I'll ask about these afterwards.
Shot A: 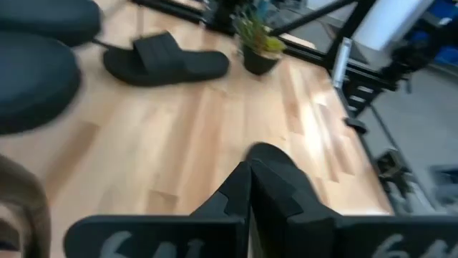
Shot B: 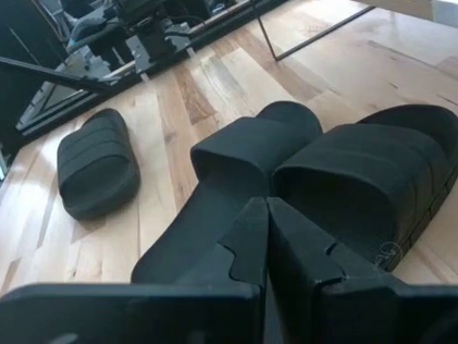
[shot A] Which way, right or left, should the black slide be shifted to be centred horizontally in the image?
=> Right
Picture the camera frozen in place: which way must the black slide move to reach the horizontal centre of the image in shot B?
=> Right
